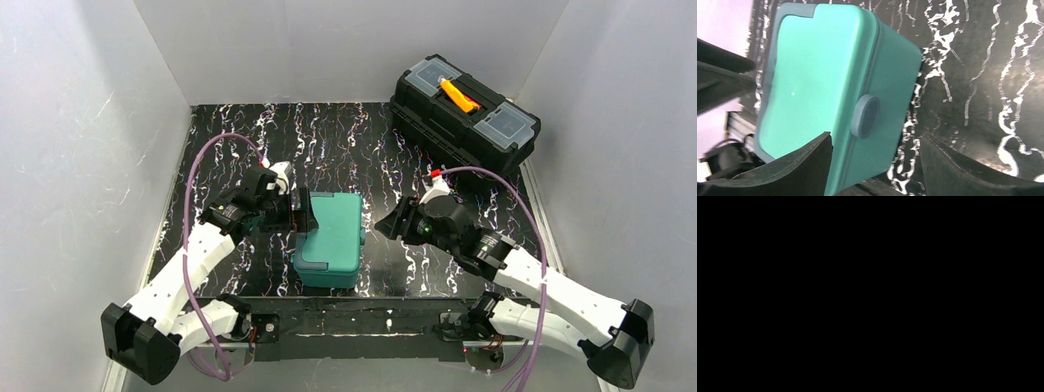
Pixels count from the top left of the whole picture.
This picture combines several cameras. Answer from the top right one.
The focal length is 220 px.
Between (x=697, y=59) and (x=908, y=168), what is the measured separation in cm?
33.0

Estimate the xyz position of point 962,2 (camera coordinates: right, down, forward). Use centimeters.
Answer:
(12.6, -13.1, 29.8)

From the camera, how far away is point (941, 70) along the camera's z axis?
308 mm

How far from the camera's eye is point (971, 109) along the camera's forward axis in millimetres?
279

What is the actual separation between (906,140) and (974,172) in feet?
0.853

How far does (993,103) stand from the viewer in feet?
0.869

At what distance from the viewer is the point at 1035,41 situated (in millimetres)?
244

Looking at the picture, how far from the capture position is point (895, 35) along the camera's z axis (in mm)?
250

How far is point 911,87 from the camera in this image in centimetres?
31.8

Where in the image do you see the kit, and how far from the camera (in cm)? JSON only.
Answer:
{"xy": [816, 76], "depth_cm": 23.1}

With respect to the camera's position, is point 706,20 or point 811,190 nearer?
point 811,190

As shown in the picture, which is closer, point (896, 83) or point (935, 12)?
point (896, 83)

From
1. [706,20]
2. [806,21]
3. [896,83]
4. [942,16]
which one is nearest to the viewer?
[806,21]

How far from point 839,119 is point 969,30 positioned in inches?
8.31

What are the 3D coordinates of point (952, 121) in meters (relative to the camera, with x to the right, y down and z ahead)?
(0.114, 0.033, 0.292)

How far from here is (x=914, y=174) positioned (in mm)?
319

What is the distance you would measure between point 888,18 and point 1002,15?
0.568 ft

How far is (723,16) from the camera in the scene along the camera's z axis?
0.637m
